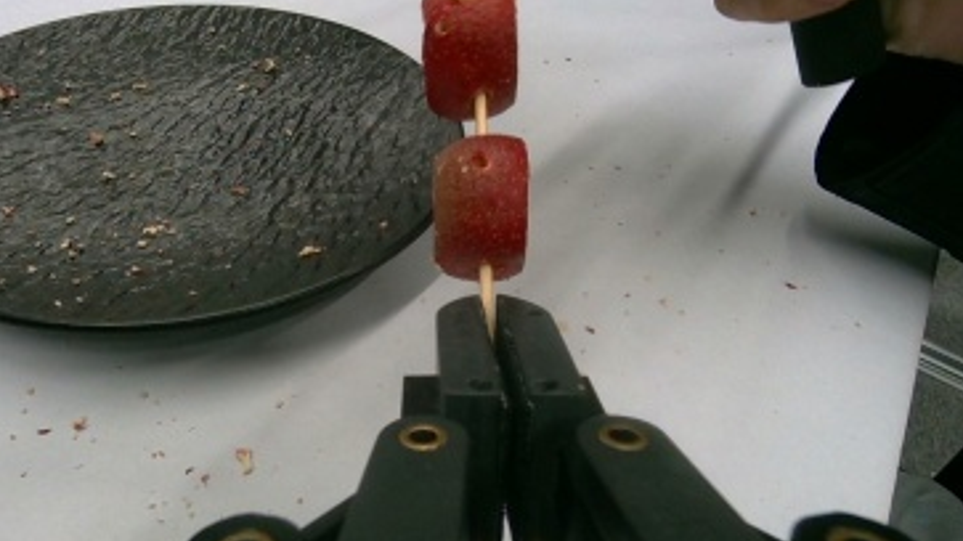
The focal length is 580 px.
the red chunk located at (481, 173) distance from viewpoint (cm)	9.6
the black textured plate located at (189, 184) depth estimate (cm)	21.1
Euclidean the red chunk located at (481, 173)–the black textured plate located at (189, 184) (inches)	6.0
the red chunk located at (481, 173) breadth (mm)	16
